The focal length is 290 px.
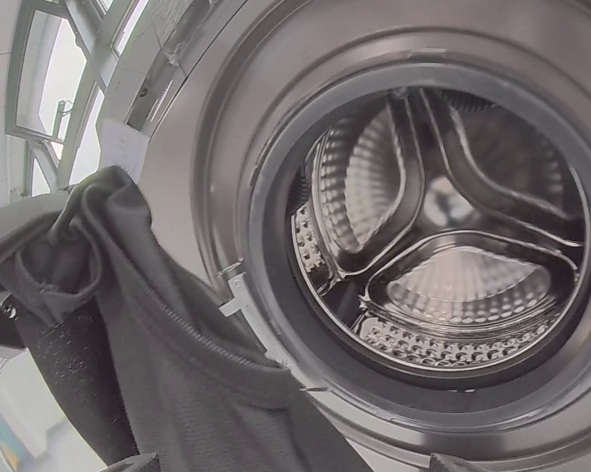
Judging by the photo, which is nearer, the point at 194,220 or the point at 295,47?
the point at 295,47

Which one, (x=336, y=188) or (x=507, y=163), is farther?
(x=336, y=188)

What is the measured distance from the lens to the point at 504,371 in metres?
0.228

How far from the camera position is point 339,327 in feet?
1.185

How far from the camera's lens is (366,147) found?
50.3cm

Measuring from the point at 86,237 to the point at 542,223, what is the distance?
52.5 cm

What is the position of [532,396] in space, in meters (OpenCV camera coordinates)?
(0.198, 0.118, 0.173)

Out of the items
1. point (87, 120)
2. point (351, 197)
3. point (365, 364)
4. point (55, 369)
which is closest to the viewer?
point (55, 369)

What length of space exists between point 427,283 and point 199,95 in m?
0.453

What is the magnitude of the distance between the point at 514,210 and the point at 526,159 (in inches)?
3.05

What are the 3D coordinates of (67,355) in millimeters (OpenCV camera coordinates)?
(-99, 46, 98)

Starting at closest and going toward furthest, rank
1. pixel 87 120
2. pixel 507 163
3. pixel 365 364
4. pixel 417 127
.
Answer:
pixel 365 364
pixel 507 163
pixel 417 127
pixel 87 120

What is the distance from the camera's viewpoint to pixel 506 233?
15.82 inches

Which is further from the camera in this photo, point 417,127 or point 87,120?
point 87,120

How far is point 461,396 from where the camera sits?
0.242 meters

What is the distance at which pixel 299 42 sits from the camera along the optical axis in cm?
20.3

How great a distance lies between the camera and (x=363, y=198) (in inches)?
20.93

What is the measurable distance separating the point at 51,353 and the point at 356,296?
521 millimetres

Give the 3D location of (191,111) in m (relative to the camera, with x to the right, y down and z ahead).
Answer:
(-0.096, -0.122, 0.268)

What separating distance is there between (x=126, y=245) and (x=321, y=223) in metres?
0.516

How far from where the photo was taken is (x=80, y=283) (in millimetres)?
94

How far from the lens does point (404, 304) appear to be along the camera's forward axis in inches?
20.60

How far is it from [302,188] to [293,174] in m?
0.034
